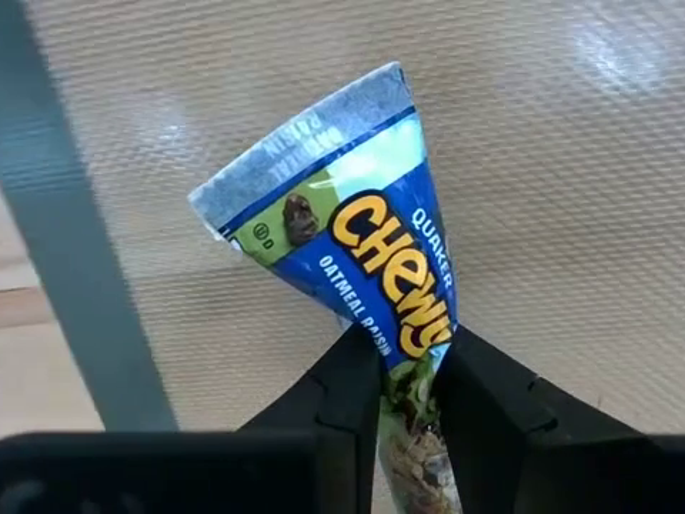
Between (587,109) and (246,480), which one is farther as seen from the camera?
(587,109)

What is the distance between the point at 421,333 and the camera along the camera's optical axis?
88 millimetres

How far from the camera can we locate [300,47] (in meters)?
0.11

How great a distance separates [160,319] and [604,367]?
0.433 ft

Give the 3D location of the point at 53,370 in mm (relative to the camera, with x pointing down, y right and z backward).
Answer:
(38, -96, -159)

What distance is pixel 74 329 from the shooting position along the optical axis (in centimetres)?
15.1

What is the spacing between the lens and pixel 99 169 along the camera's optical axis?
0.13 m

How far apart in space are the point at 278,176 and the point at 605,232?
0.276 feet

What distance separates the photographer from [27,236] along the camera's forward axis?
0.14m

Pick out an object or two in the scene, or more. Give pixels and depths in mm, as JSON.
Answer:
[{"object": "blue granola bar", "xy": [341, 214], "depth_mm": 83}]

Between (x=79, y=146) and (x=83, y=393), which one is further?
(x=83, y=393)

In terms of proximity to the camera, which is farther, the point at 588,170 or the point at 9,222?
the point at 9,222

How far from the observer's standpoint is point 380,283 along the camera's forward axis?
0.282 feet

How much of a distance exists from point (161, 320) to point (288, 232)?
79 millimetres

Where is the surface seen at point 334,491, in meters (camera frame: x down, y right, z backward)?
(0.018, -0.001, -0.035)

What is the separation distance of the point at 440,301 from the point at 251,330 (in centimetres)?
7.1

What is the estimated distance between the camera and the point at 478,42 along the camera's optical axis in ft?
0.34

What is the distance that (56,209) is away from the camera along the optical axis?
0.442 feet
